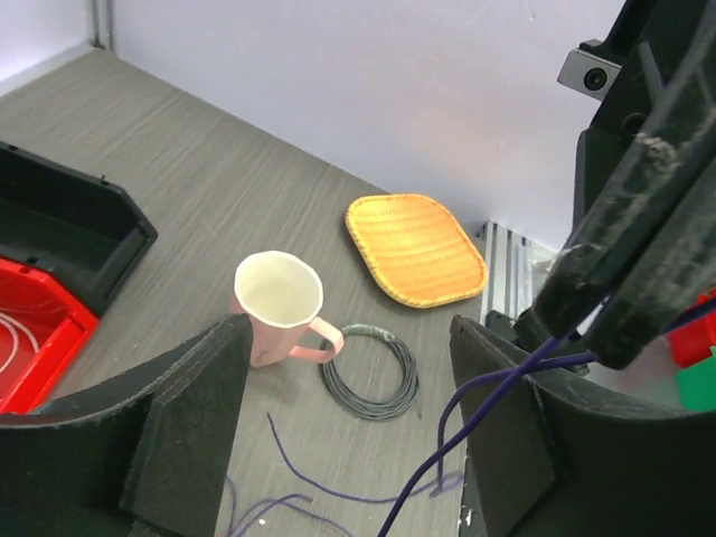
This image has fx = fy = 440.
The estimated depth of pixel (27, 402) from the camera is 34 centimeters.
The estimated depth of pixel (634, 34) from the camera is 13 centimeters.
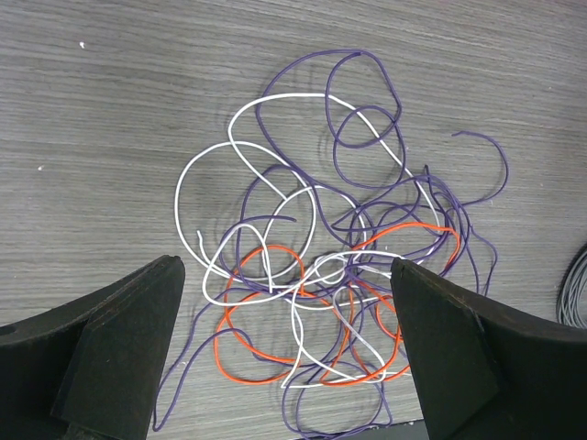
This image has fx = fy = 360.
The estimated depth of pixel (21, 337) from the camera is 7 centimeters.
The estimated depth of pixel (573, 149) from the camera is 32 centimeters.
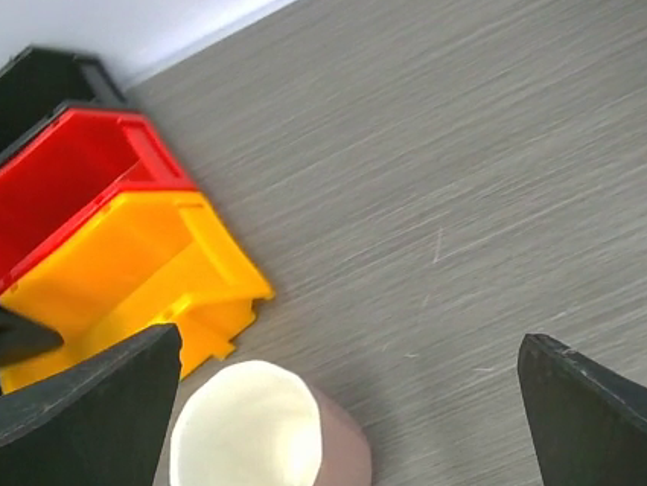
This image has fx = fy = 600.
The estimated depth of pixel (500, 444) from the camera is 34 centimeters.
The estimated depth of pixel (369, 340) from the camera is 40 centimeters.
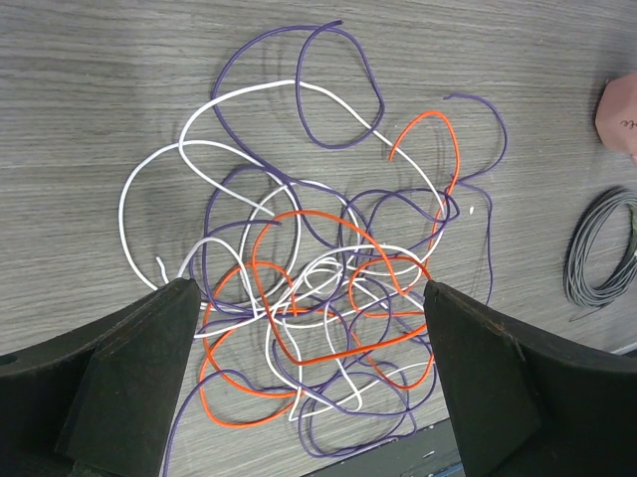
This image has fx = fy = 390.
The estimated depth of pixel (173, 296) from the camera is 12 centimeters.
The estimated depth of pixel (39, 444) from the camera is 6 centimeters.
